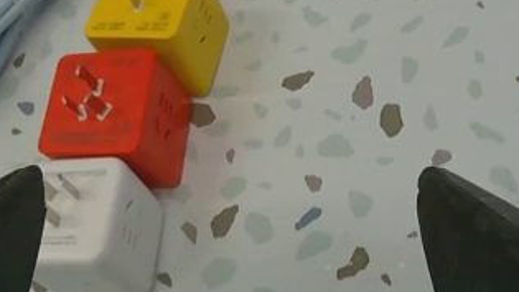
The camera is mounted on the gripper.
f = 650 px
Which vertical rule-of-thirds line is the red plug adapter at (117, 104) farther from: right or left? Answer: Right
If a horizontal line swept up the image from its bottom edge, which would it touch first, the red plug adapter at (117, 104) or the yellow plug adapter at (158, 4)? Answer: The red plug adapter
